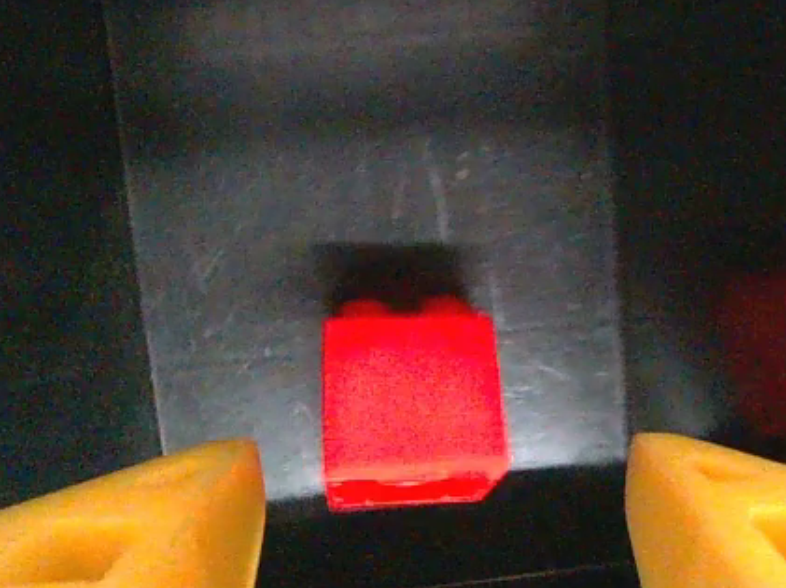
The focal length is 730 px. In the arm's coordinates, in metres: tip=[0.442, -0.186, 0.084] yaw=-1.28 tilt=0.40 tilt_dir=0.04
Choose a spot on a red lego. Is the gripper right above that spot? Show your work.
Red lego: pixel (411, 398)
Spot straight below the gripper: (424, 387)
Gap right in the image: about -0.003 m
Gap up in the image: about -0.002 m
Image right, in the arm's axes = (cos(yaw), sin(yaw)) = (cos(-1.28), sin(-1.28)) = (0.287, -0.958)
Image up, in the arm's axes = (-sin(yaw), cos(yaw)) = (0.958, 0.287)
Move = gap right * image right + gap up * image up = -0.003 * (0.287, -0.958) + (-0.002) * (0.958, 0.287) = (-0.003, 0.002) m
New position = tip + move = (0.442, -0.186) + (-0.003, 0.002) = (0.439, -0.184) m
Distance to move = sqrt((-0.003)^2 + 0.002^2) = 0.004 m
Lined up (within 0.02 m)? 0.004 < 0.02, so yes
